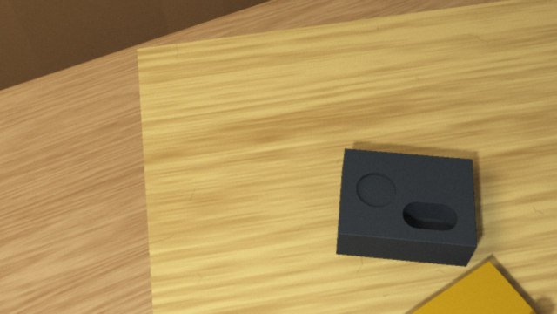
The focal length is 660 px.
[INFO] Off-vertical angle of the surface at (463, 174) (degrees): 90
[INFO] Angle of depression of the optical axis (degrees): 57
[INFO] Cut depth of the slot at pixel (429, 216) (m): 0.02
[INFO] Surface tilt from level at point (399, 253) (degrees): 90
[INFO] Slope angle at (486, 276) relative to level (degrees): 0
